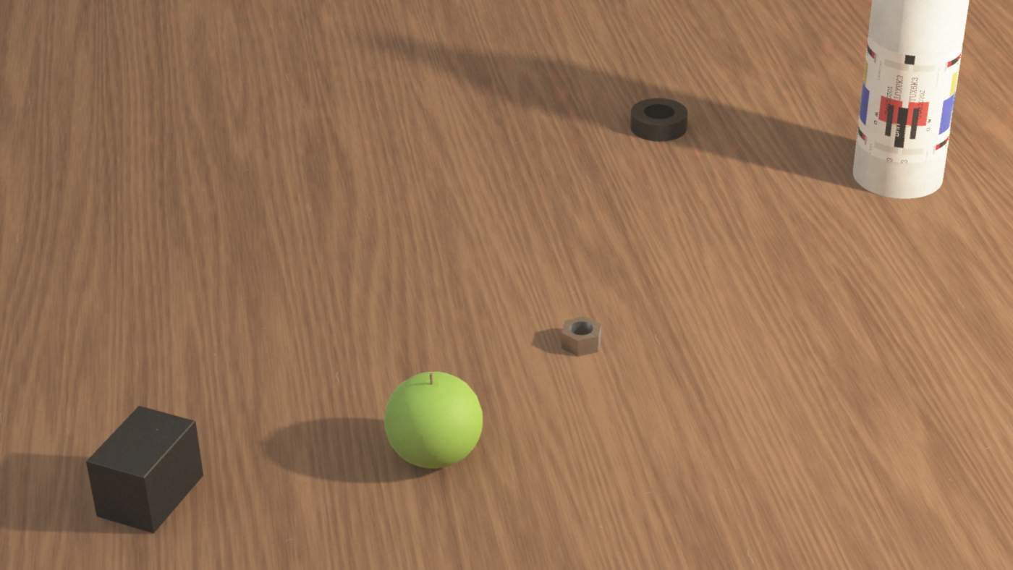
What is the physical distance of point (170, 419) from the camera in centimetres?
136.3

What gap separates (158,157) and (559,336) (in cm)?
51.5

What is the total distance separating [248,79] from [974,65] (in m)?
0.803

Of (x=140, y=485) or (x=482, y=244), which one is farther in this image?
(x=482, y=244)

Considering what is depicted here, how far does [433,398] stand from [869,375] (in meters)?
0.386

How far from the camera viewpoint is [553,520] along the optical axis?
1.345 meters

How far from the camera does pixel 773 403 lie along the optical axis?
57.46 inches

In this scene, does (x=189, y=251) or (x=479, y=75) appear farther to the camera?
(x=479, y=75)

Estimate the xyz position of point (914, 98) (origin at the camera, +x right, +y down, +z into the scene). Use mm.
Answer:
(385, -176, 1661)

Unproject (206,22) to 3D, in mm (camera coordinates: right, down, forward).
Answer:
(-352, -309, 2070)

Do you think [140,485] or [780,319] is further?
[780,319]

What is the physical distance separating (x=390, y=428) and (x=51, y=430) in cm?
29.2

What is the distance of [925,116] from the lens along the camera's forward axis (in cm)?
167.3

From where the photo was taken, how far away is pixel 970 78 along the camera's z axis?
1927mm

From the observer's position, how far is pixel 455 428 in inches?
53.44

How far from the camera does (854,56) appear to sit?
1.973 meters

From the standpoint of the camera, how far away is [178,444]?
1.344m
